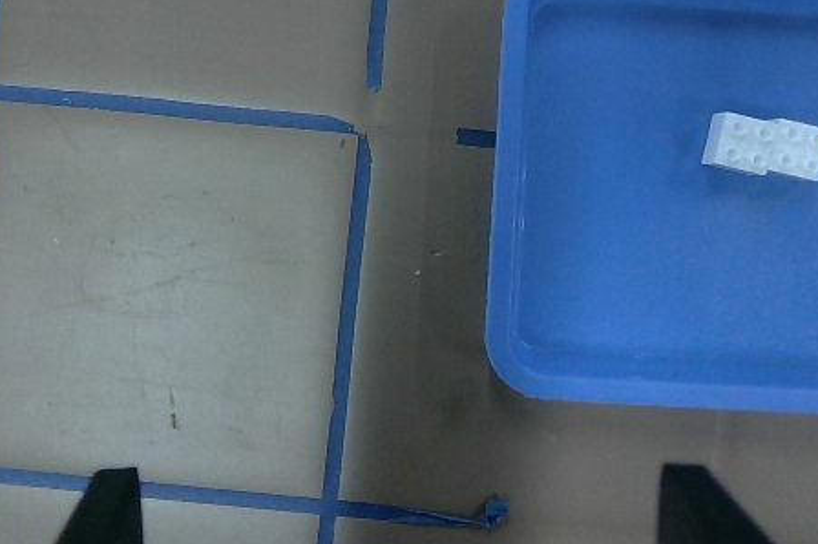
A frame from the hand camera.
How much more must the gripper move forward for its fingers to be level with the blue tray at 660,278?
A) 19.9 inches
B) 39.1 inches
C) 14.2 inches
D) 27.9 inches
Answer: C
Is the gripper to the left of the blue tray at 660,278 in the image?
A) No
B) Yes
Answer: B
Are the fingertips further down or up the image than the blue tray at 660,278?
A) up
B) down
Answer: B
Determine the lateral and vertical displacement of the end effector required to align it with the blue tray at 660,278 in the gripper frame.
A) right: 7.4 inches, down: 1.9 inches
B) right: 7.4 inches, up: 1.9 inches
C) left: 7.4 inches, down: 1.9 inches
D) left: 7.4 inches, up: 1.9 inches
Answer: A
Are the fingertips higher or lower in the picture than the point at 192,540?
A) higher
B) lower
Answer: A
